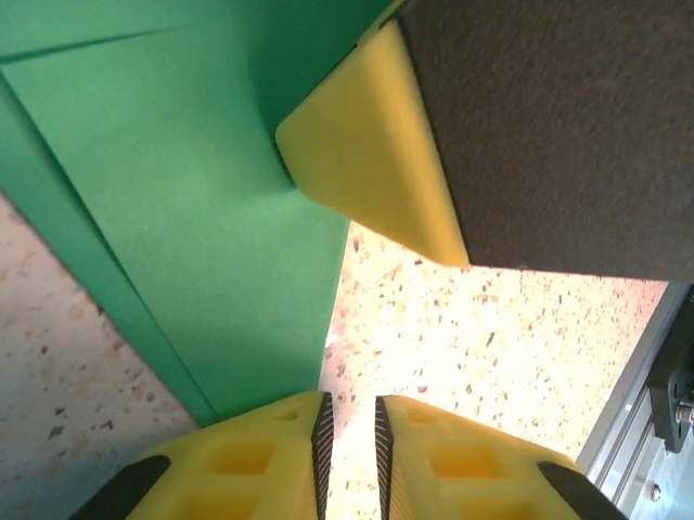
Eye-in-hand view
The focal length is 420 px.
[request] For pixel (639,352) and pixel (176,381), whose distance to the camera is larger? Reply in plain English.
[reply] Pixel (639,352) is further.
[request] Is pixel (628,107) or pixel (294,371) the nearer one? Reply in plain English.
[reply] Pixel (628,107) is closer.
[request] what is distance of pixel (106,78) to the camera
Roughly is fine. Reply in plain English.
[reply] Roughly 65 millimetres from the viewpoint.
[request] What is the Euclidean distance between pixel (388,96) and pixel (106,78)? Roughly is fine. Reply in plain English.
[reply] approx 45 millimetres
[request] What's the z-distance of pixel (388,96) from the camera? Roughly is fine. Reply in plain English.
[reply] 52 millimetres from the camera.
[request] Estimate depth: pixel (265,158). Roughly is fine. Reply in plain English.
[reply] Around 83 millimetres.
